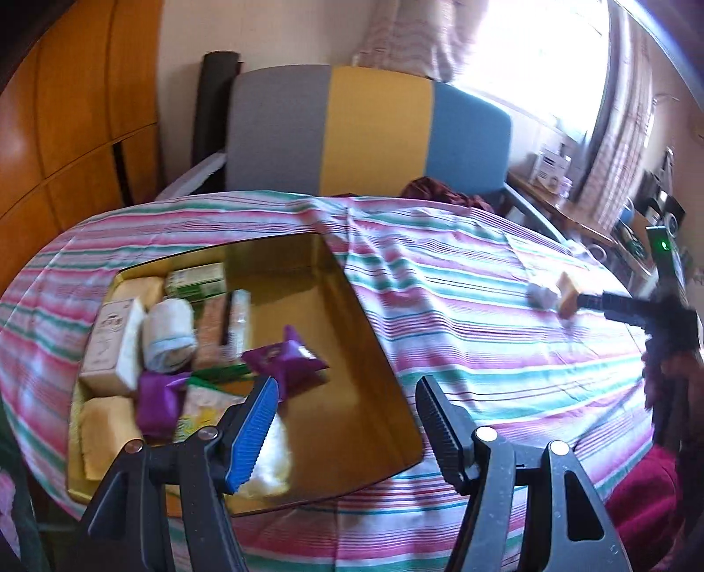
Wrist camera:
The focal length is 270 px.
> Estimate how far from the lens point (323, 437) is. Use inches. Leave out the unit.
8.0
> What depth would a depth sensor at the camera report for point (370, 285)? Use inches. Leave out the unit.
13.6
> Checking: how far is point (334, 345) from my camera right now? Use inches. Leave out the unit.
10.6
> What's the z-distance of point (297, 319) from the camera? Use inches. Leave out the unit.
11.4
